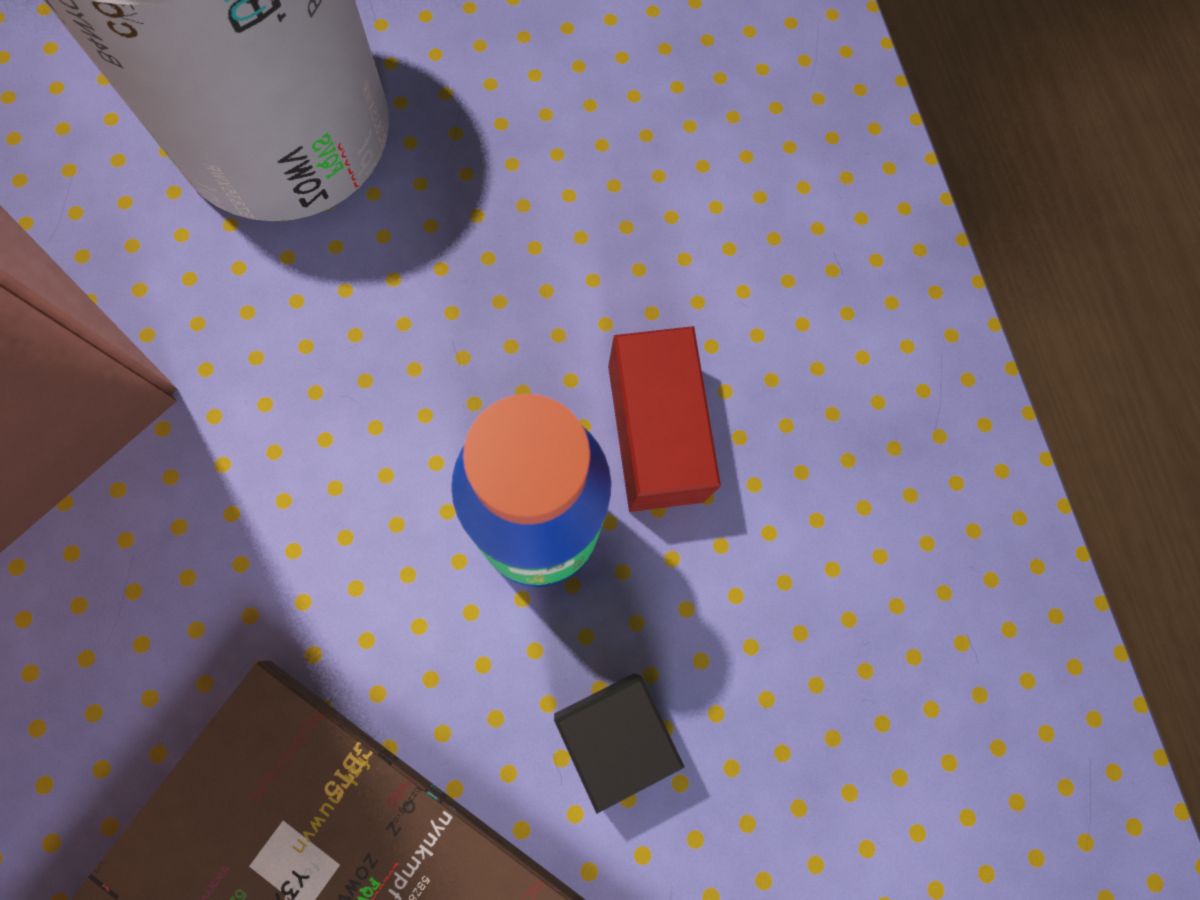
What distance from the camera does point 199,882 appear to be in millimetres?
289

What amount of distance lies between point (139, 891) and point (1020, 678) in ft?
1.06

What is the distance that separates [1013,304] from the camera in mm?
1067

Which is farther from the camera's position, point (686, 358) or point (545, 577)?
point (686, 358)

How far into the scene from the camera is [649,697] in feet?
0.96

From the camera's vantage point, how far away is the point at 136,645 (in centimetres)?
31.8

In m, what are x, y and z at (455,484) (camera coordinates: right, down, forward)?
(-0.040, 0.010, 0.240)

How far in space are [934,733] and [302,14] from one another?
32.9cm

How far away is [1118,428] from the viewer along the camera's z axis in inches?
40.86

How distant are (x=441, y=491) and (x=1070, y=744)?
25.7 centimetres

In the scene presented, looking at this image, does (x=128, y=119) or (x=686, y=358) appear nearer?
(x=686, y=358)

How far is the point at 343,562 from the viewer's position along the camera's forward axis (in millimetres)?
328

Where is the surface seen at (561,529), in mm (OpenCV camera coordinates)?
(-10, 21, 228)

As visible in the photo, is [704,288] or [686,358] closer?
[686,358]

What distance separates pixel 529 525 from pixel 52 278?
8.13 inches

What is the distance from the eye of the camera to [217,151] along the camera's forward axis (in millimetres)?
302

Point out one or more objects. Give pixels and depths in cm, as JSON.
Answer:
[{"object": "block", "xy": [662, 419], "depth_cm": 30.7}]

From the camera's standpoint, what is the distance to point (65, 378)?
0.916 ft
